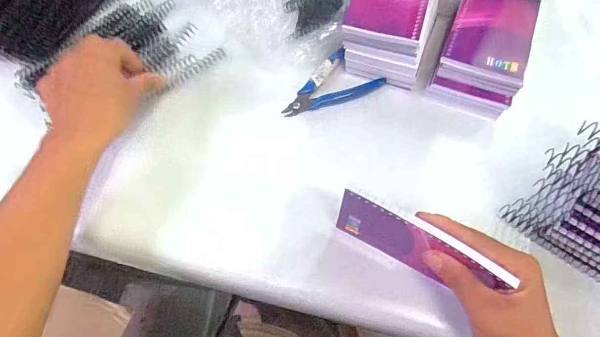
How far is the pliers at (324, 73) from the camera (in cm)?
40.2
